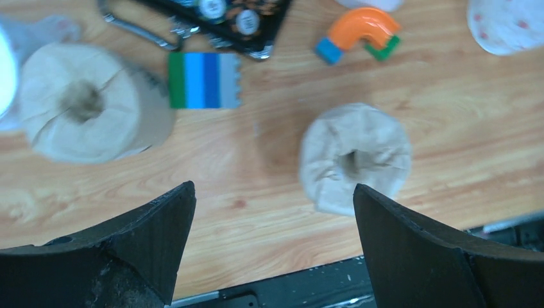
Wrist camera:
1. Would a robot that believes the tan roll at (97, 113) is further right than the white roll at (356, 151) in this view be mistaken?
Yes
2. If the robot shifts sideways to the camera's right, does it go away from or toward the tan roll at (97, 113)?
Away from
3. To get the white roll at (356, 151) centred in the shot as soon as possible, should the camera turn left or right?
Right
